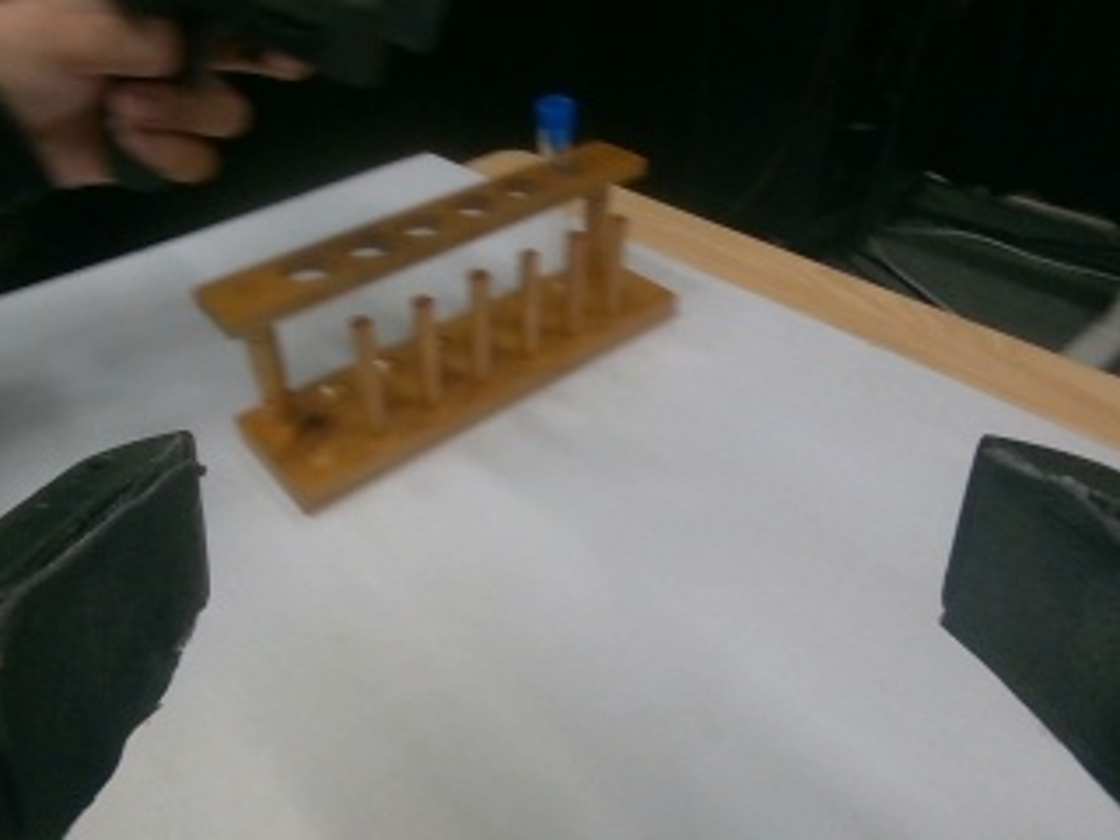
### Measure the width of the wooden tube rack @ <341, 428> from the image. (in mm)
Best guess: 102 millimetres.

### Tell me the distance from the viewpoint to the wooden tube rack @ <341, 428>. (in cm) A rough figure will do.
Maybe 35 centimetres.

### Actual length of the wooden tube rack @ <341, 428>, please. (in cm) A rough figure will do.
It comes to about 19 centimetres.

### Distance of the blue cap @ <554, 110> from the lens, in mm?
Approximately 364 millimetres.

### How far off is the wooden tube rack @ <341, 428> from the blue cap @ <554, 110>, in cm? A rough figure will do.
My estimate is 18 centimetres.

